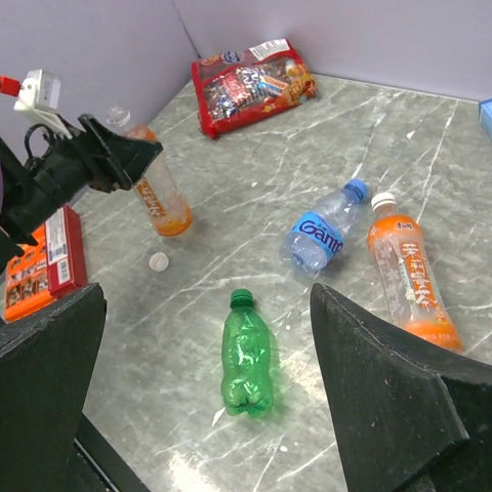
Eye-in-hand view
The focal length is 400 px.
Tell me if the green bottle located at [247, 386] is wider than 4.4cm. (yes/no)
=> Yes
Give me the depth of the orange bottle located at [395, 238]. Answer in cm. No need to be exact. Use a full sentence.
=> In this image, the depth of the orange bottle located at [395, 238] is roughly 47cm.
which of the green bottle located at [247, 386] and the blue label located at [311, 224] does the camera see from farther away
Use a full sentence.
=> Out of the green bottle located at [247, 386] and the blue label located at [311, 224], the one further from the camera is the blue label.
Need depth of the blue cap located at [357, 185] from the camera. Answer in cm. No need to be exact. Use a full sentence.
=> Measured from the camera, the blue cap located at [357, 185] is 56cm away.
Judging from the image, how far is the blue label located at [311, 224] from the green bottle located at [247, 386], in cm? No need to be exact. Use a full sentence.
=> The distance separating the blue label located at [311, 224] and the green bottle located at [247, 386] is roughly 21cm.
